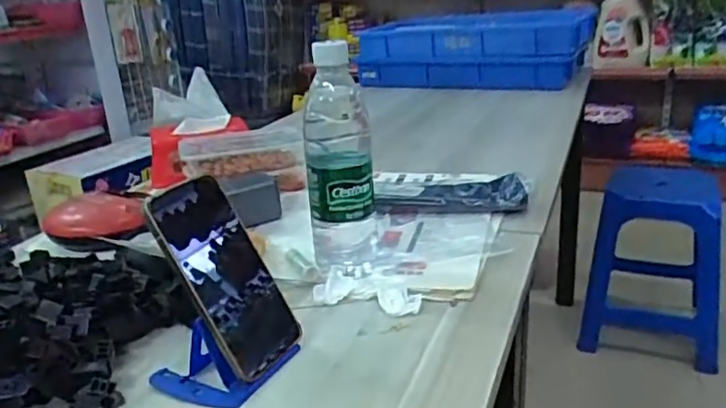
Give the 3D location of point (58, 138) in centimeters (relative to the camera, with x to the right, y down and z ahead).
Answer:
(-108.5, -23.3, 222.1)

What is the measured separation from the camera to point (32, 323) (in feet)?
1.630

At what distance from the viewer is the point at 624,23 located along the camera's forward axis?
7.141ft

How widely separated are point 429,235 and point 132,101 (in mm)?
2066

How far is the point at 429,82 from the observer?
57.99 inches

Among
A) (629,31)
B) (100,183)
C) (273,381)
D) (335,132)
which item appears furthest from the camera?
(629,31)

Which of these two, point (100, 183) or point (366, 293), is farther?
point (100, 183)

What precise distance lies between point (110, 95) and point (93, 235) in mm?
1936

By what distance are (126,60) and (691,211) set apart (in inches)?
79.92

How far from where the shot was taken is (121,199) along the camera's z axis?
2.496 ft

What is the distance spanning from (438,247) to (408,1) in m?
1.903

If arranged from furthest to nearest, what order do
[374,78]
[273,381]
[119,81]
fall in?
[119,81] > [374,78] > [273,381]

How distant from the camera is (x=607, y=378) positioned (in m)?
1.591

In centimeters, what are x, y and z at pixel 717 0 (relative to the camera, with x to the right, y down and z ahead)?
(120.1, -68.9, 211.2)

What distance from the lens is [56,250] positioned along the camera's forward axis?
70.4cm

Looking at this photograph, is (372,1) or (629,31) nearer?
(629,31)

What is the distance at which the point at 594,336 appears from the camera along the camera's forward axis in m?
1.669

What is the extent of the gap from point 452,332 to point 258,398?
169 mm

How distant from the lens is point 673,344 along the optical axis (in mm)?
1618

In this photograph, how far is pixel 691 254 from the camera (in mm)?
1671

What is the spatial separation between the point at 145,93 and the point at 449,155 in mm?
1756

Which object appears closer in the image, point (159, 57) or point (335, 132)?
point (335, 132)

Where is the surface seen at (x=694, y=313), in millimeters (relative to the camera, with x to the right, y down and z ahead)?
(890, 294, 1670)
